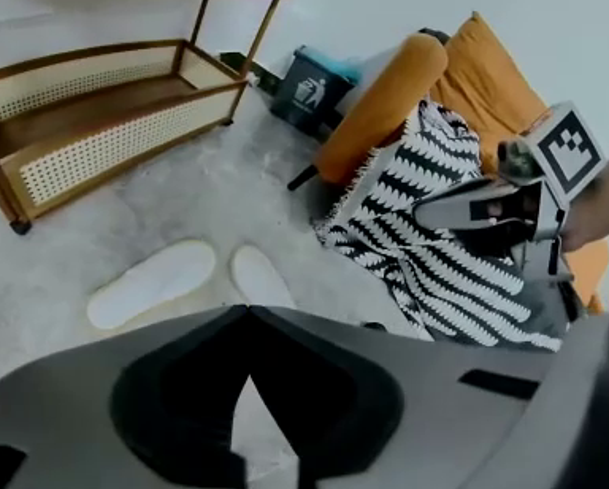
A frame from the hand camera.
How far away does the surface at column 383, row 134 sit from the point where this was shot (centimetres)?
About 47.8 cm.
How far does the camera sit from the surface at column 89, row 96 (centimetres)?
Roughly 38.4 cm from the viewpoint.
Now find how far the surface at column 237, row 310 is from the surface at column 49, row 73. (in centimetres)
That's roughly 66.4 cm.
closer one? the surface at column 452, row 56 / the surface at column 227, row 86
The surface at column 227, row 86, it seems.
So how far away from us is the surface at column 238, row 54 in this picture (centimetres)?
Depth: 90.0 cm.
